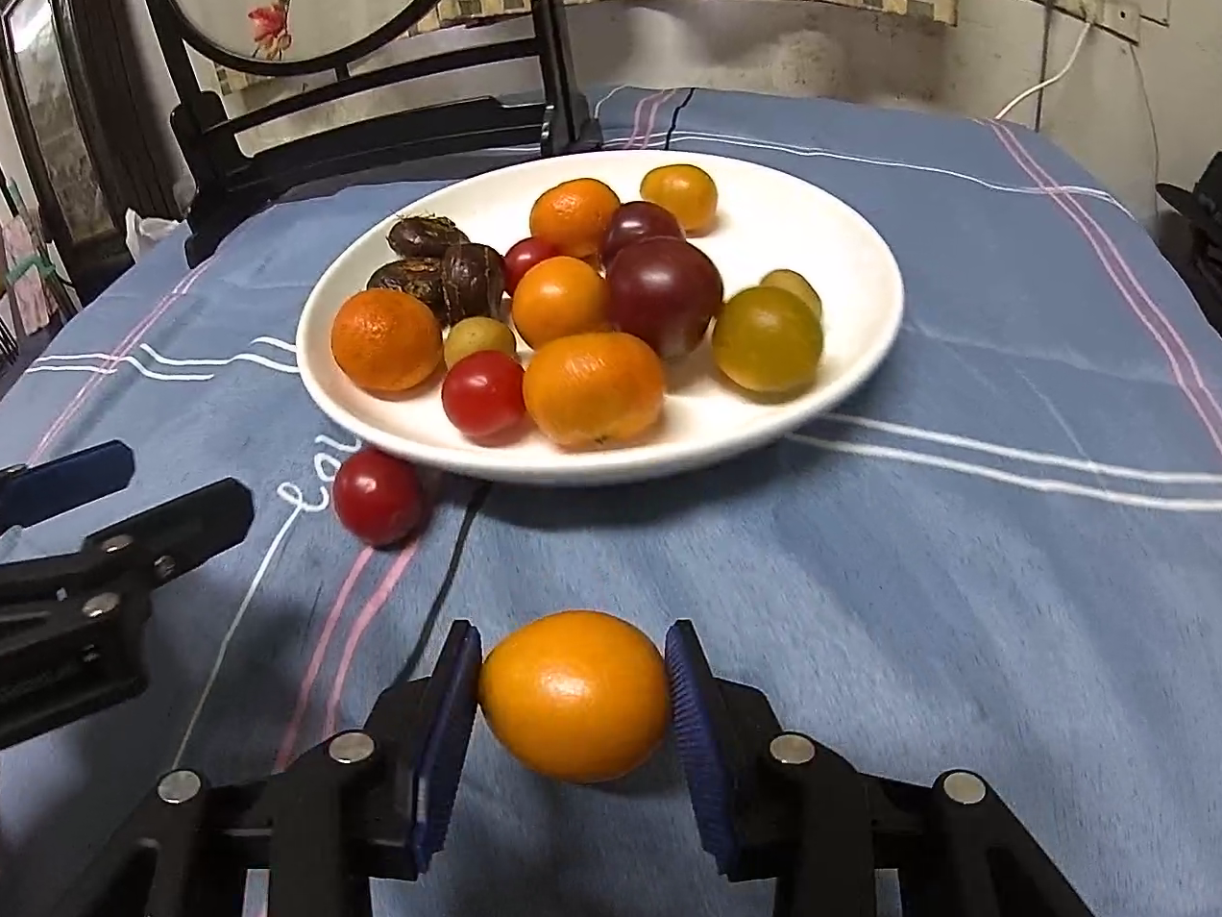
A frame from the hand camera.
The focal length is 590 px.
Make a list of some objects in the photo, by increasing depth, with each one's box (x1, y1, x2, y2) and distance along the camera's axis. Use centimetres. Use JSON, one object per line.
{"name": "red cherry tomato", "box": [332, 448, 425, 548], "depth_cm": 17.7}
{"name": "dark purple plum", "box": [606, 237, 723, 359], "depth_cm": 17.7}
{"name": "green round fruit", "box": [711, 286, 824, 394], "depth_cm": 17.8}
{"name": "red cherry tomato", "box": [441, 350, 526, 441], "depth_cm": 18.7}
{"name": "green round fruit", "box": [444, 316, 517, 369], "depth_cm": 20.9}
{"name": "red cherry tomato", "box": [504, 237, 562, 295], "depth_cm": 24.4}
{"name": "white plate", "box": [296, 151, 904, 484], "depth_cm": 27.1}

